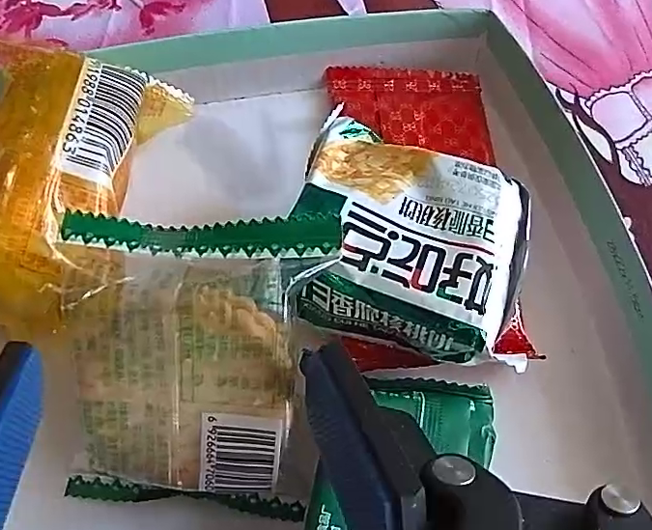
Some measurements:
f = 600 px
[request] What's the depth to pixel (282, 367)?
[reply] 12.9 cm
[request] In terms of distance from the camera, does pixel (187, 182) exceed pixel (269, 441)?
[reply] yes
[request] Using depth, how far is pixel (282, 367) from pixel (472, 297)?
[reply] 4.7 cm
[request] how far away is pixel (393, 477) from pixel (102, 311)
[reply] 7.6 cm
[request] Which one is more distant from the lens: pixel (586, 54) or pixel (102, 311)?
[reply] pixel (586, 54)
[request] Using depth, how far is pixel (586, 54) from pixel (269, 441)?
[reply] 22.0 cm
